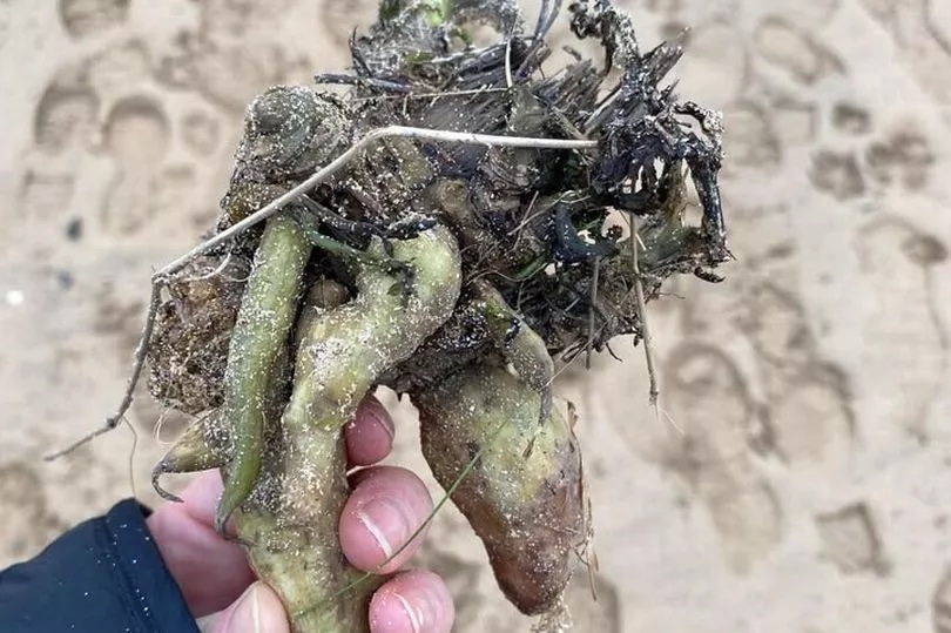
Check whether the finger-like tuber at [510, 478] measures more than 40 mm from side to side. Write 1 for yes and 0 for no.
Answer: 0
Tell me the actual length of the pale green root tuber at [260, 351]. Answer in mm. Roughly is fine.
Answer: Roughly 57 mm
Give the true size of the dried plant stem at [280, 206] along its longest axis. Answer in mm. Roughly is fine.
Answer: Roughly 107 mm
